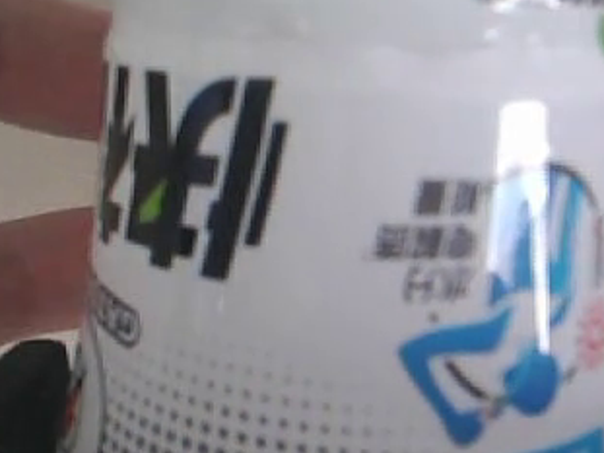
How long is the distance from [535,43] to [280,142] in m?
0.02

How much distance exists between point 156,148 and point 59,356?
0.04m

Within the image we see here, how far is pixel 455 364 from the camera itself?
79 mm

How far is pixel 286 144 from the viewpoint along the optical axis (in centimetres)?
7.6

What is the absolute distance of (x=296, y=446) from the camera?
3.11 inches

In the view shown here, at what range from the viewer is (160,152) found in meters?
0.08

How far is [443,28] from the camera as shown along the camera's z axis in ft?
0.24

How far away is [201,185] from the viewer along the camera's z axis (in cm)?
8.0

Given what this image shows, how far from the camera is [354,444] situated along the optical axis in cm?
7.9

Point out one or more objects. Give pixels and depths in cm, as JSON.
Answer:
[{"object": "bottle", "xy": [364, 203], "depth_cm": 7.6}]

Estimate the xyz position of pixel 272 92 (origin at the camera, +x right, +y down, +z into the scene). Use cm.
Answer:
(-0.2, -1.1, 7.6)

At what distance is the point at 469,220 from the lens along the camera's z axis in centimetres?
7.7

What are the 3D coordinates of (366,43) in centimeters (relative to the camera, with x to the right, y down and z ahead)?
(0.5, -1.4, 7.4)

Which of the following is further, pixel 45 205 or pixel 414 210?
pixel 45 205

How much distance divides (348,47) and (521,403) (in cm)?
3.3

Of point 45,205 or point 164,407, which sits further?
point 45,205
